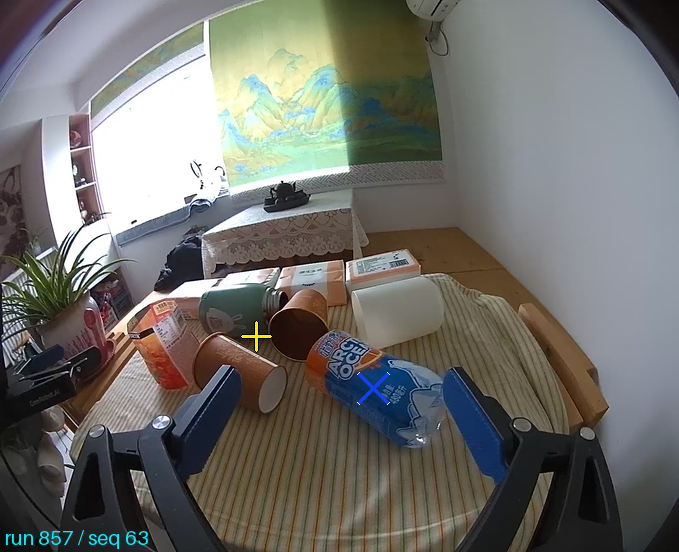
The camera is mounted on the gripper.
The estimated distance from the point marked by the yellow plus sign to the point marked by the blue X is 221 millimeters.
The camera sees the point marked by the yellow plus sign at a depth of 361 millimeters.
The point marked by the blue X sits 197 millimeters from the camera.
